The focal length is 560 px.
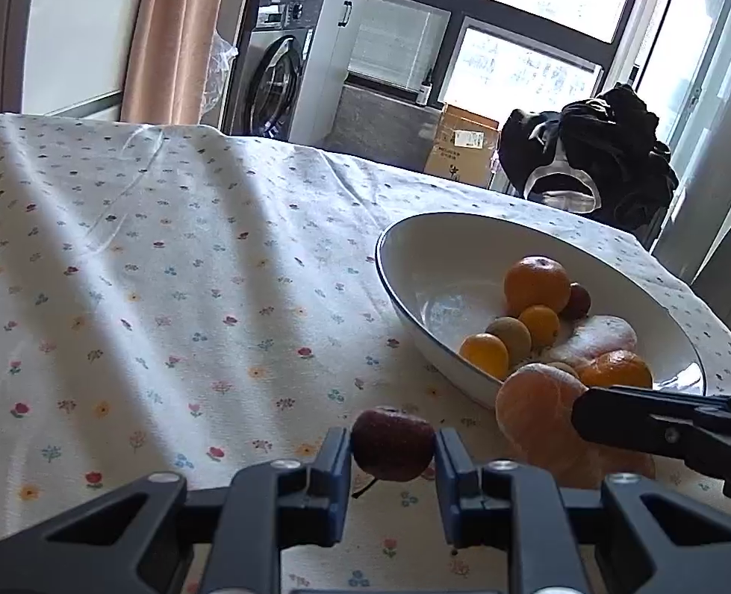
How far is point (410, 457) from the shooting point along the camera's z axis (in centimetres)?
13.8

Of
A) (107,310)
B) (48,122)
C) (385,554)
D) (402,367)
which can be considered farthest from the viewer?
(48,122)

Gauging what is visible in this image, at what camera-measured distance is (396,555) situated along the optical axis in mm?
186

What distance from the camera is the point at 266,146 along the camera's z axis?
1.628 ft

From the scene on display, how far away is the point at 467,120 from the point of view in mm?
2507

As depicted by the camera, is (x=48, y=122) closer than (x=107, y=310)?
No

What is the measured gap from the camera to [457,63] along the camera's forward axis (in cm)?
272.1

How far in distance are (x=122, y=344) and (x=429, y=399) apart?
0.146m

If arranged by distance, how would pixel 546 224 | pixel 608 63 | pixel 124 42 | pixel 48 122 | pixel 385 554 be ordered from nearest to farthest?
pixel 385 554, pixel 48 122, pixel 546 224, pixel 124 42, pixel 608 63

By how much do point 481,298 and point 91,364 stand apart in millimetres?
235

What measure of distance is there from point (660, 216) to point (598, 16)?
5.517 ft

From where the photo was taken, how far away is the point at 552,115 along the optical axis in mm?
1316

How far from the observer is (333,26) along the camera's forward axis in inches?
88.26

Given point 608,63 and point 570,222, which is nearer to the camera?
point 570,222

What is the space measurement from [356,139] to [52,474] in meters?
2.857

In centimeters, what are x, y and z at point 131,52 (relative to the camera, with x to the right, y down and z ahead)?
(-51.7, -53.3, 105.4)

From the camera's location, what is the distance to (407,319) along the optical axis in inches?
9.85

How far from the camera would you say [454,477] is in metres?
0.105

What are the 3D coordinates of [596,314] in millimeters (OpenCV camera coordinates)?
(159, 12, 360)

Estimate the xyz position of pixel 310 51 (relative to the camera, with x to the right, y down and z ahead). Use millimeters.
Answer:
(-231, -988, 2082)

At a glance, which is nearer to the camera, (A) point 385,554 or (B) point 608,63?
(A) point 385,554

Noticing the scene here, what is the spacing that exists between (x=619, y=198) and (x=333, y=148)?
6.443 feet

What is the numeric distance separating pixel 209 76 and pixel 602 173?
1032 mm
